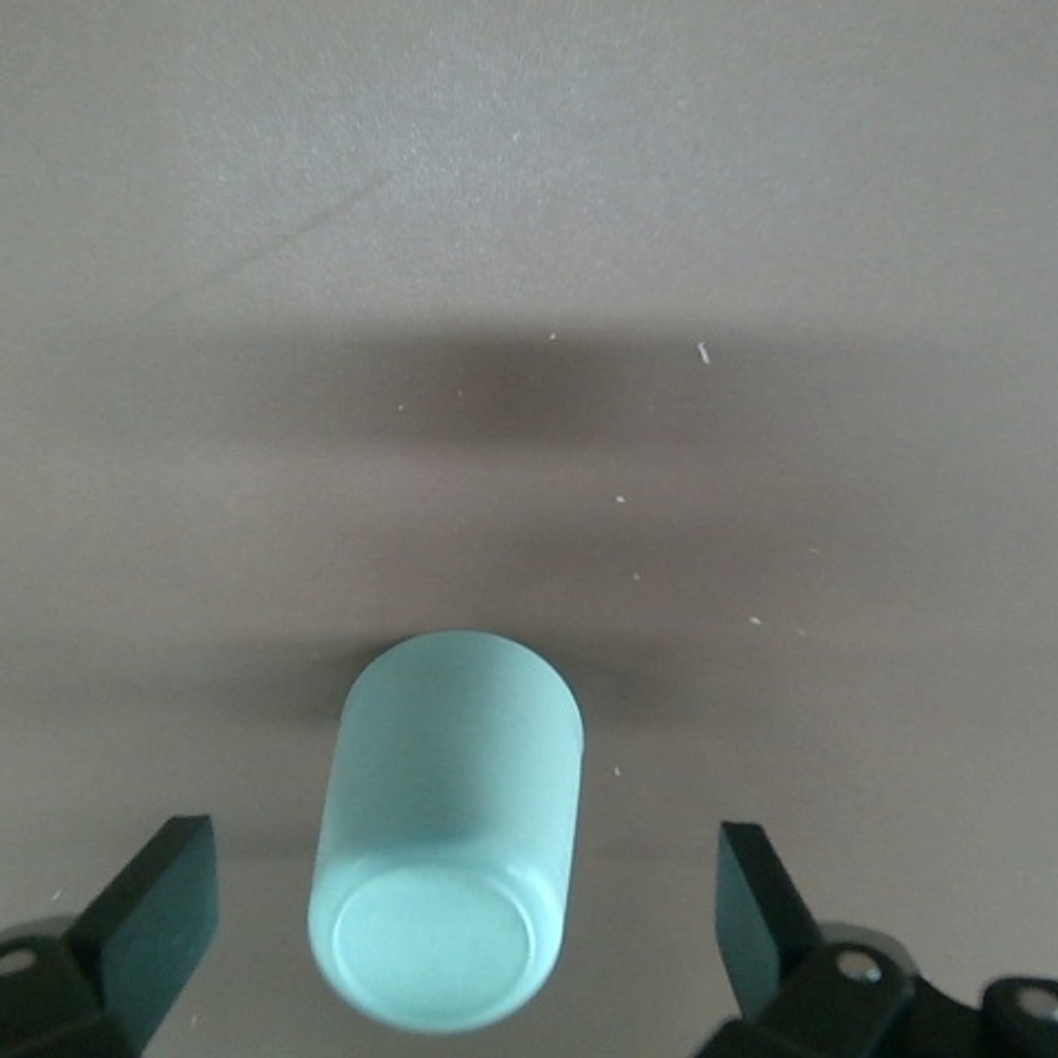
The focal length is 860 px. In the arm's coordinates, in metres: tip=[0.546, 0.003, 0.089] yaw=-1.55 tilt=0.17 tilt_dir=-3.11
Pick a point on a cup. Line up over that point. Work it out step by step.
Cup: pixel (450, 849)
Where the gripper would land: (486, 707)
Error right in the image ≈ -0.006 m
Error up in the image ≈ -0.009 m
Image right, in the arm's axes = (cos(yaw), sin(yaw)) = (cos(-1.55), sin(-1.55)) = (0.021, -1.000)
Image up, in the arm's axes = (-sin(yaw), cos(yaw)) = (1.000, 0.021)
Move = error right × image right + error up × image up = -0.006 × (0.021, -1.000) + (-0.009) × (1.000, 0.021) = (-0.009, 0.006) m
Goal = tip + move = (0.546, 0.003) + (-0.009, 0.006) = (0.537, 0.009) m
Length of the move = √((-0.009)² + 0.006²) = 0.011 m
Lined up to begin with (within 0.02 m)? 0.011 < 0.02, so yes
